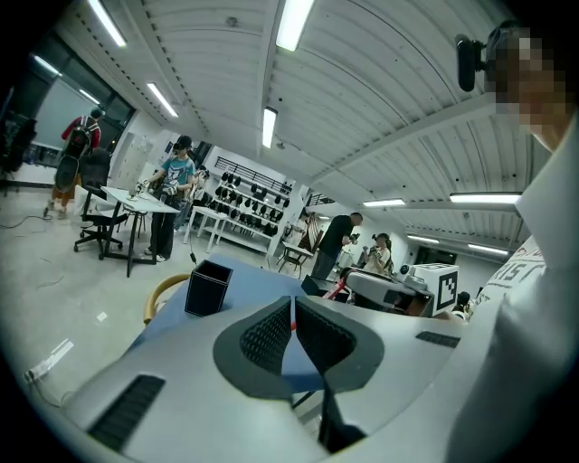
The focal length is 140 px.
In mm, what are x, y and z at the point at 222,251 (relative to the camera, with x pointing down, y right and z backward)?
(468, -1487, -2777)

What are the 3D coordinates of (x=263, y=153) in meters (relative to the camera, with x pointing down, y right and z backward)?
(-2.390, -0.822, -3.849)

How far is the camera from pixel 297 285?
2.443 ft

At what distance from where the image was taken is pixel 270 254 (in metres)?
3.920

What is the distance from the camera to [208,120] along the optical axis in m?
2.691

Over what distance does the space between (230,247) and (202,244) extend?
76.8cm

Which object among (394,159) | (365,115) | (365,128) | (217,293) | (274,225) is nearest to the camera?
(217,293)

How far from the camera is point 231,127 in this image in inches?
110.44

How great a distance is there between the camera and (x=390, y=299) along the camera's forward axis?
0.464ft

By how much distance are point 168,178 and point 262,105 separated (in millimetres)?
1743

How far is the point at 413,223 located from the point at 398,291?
17.375 feet

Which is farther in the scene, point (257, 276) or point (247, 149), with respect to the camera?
point (247, 149)

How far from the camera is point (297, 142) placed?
273.8 centimetres

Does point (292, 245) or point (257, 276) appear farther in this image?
point (292, 245)

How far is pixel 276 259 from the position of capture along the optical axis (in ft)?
12.777

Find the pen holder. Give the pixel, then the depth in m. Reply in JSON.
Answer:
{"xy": [206, 288], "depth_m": 0.269}

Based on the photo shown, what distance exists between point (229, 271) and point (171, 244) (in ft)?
6.187

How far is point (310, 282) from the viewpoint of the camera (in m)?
0.679
